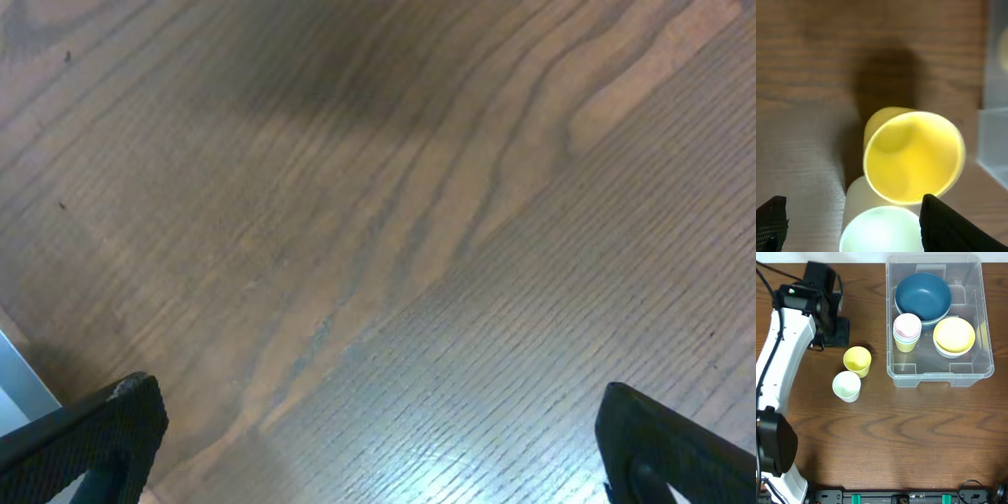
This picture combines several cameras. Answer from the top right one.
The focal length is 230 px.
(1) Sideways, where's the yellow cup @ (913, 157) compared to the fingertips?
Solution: 2.6in to the right.
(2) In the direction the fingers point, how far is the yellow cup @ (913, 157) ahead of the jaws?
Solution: Around 4.8in.
